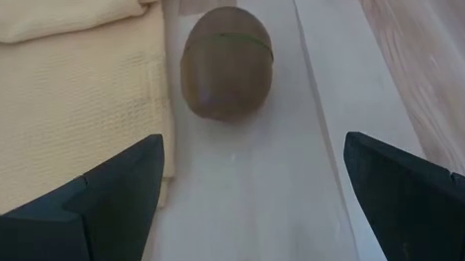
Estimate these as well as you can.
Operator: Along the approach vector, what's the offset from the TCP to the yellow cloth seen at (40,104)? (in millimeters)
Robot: approx. 99 mm
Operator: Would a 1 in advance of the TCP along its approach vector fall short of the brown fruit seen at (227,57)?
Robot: yep
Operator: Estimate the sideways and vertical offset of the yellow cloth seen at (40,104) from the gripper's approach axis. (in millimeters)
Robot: 133 mm to the left; 27 mm down
